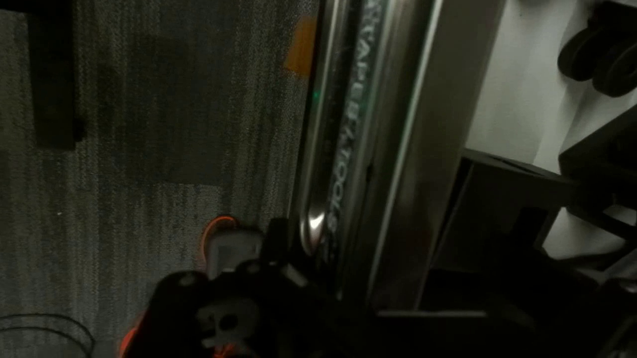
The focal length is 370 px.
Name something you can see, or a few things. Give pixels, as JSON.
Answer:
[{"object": "handle", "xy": [314, 225]}]

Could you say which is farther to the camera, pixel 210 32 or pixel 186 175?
pixel 186 175

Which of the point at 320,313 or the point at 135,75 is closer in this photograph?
the point at 320,313

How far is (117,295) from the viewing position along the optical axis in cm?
103.5

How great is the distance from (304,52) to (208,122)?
304mm

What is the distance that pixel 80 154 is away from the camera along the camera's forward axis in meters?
0.872

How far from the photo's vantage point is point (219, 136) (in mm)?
960

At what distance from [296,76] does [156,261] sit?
2.132 ft

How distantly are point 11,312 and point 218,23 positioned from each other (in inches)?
36.21

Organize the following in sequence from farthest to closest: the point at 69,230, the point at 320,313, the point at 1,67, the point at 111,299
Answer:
1. the point at 111,299
2. the point at 69,230
3. the point at 1,67
4. the point at 320,313

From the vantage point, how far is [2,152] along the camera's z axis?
32.35 inches

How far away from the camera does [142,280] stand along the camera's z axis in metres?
1.045

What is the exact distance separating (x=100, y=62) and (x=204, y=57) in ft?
0.732

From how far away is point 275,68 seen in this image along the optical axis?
933 millimetres

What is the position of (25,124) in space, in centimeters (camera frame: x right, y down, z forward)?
(-65.7, -12.7, 81.5)

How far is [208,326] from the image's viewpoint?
0.105m

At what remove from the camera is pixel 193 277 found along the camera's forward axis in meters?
0.106

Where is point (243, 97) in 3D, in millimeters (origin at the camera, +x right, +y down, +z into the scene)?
(-197, -214, 939)
